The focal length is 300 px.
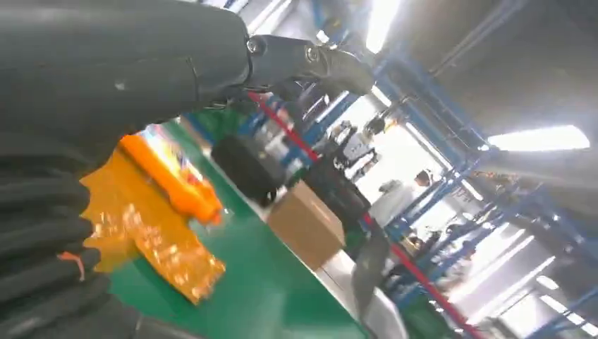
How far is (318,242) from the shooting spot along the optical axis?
82.0cm

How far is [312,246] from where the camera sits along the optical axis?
821 mm

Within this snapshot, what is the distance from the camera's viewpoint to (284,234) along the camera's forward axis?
0.82 m

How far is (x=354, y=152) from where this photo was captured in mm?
2640

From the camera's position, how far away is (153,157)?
51.6 cm

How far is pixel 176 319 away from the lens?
1.211ft

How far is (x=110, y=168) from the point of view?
1.631 feet
